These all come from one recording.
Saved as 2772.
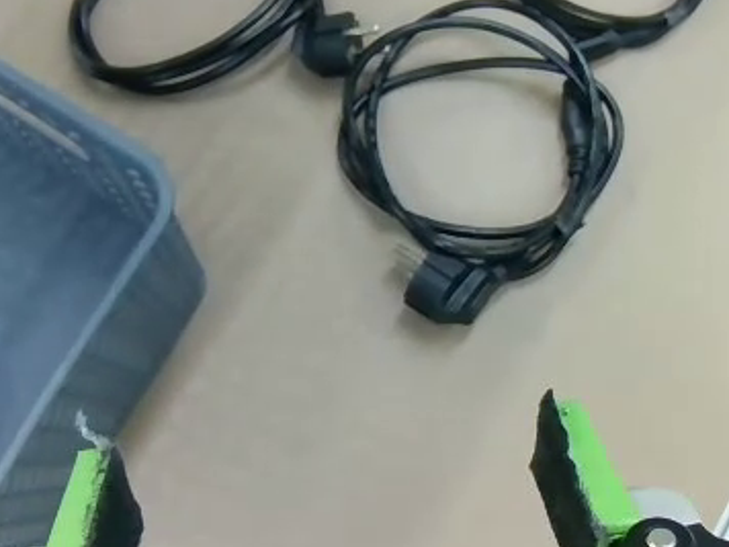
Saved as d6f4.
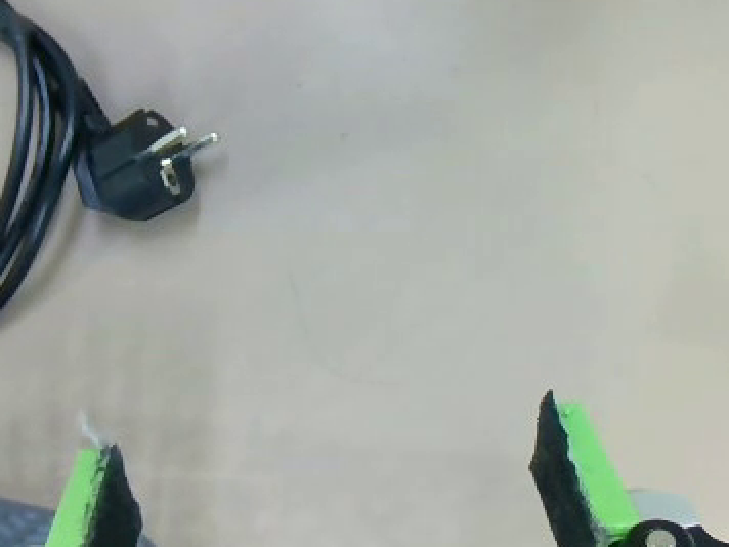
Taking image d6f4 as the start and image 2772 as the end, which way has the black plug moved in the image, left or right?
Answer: right
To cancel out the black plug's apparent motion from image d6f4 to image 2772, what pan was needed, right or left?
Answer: right
